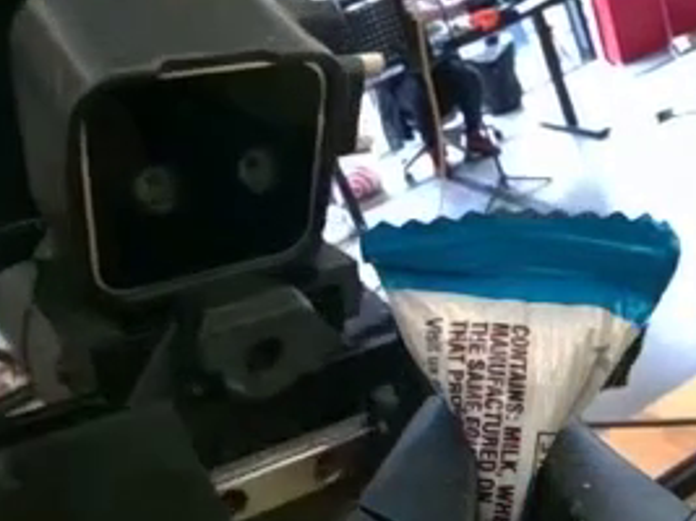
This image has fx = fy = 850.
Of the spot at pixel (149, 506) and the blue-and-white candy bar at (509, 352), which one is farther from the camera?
the spot at pixel (149, 506)
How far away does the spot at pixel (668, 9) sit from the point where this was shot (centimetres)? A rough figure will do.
491 cm
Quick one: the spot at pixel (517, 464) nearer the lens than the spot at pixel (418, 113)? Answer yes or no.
yes
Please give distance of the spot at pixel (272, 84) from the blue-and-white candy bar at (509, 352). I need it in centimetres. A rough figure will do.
8 cm
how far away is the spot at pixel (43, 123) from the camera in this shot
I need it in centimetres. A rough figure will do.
15 cm
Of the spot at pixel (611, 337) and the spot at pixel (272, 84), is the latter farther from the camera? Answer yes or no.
yes
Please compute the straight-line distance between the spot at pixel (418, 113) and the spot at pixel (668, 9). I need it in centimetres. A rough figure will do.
165 cm
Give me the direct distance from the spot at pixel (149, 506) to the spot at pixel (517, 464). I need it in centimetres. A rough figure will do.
6 cm
